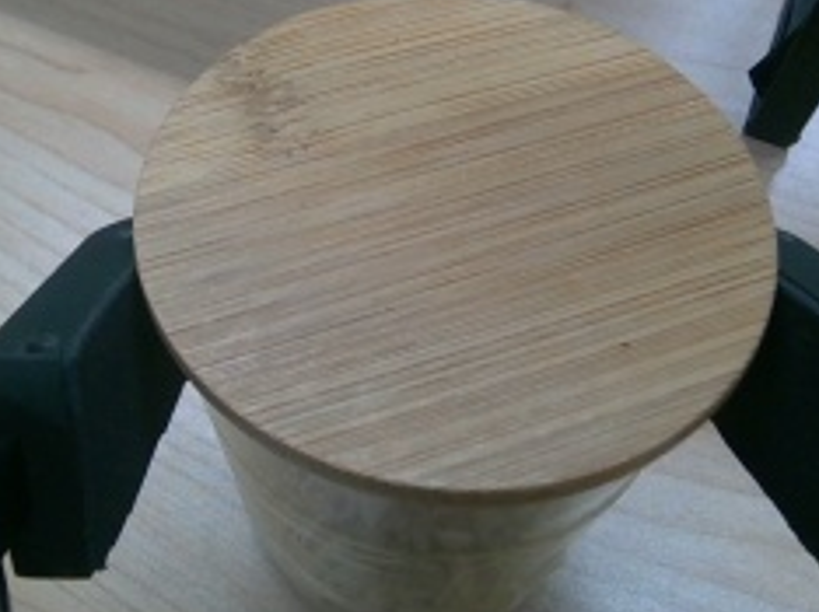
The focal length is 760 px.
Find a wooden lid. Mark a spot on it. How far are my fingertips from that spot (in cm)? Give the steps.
Where the fingertips would meet: at (430, 255), depth ~ 11.2 cm
Wooden lid: at (456, 225), depth ~ 7.5 cm
Ahead = object depth - fingertip depth = 7.5 - 11.2 = -3.7 cm
Right of the fingertips ~ 0.0 cm
Down from the fingertips ~ -0.5 cm
Distance = sqrt(ahead**2 + right**2 + down**2) = sqrt((-3.7)**2 + 0.0**2 + (-0.5)**2) = 3.7 cm
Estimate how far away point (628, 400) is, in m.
0.065
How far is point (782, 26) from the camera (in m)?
0.248
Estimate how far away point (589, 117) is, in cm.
8.4
